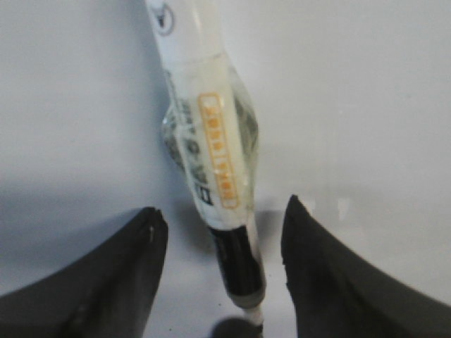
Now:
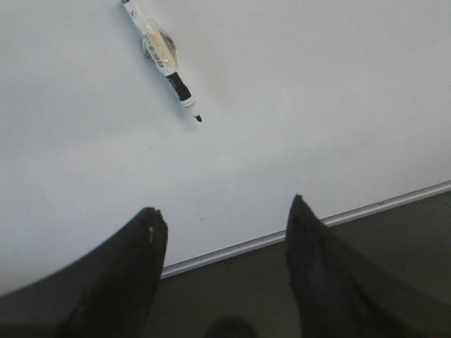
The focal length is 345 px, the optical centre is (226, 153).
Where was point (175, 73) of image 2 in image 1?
[242, 228]
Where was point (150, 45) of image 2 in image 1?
[191, 138]
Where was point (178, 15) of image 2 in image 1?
[299, 59]
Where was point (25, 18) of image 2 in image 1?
out of view
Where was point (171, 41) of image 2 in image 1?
[254, 124]
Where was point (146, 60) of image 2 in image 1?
[166, 150]
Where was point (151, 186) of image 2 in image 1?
out of view
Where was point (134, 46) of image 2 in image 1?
[142, 108]
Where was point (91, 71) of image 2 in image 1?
[0, 139]
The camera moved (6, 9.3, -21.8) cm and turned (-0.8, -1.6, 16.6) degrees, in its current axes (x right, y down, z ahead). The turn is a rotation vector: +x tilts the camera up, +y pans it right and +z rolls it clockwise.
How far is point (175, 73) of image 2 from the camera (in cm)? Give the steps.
Same point in image 1: (242, 228)
Lens distortion: small
With the camera's turn undone = (242, 228) rotated by (0.8, 1.6, -16.6) degrees = (272, 214)
Shift in y = 214 - 73 = 141 px
Pixels from centre = 214 - 153 = 61 px
Depth = (focal length * move down - pixels from centre * move ahead) / shift = (345 * 9.3 - 61 * (-21.8)) / 141 = (3208.5 - (-1329.8)) / 141 = 4538.3 / 141 = 32.2 cm
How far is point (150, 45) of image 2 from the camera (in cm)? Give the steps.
Same point in image 1: (191, 138)
Lens distortion: small
With the camera's turn undone = (191, 138) rotated by (0.8, 1.6, -16.6) degrees = (197, 143)
Shift in y = 143 - 45 = 98 px
Pixels from centre = 143 - 153 = -10 px
Depth = (focal length * move down - pixels from centre * move ahead) / shift = (345 * 9.3 - (-10) * (-21.8)) / 98 = (3208.5 - 218) / 98 = 2990.5 / 98 = 30.5 cm
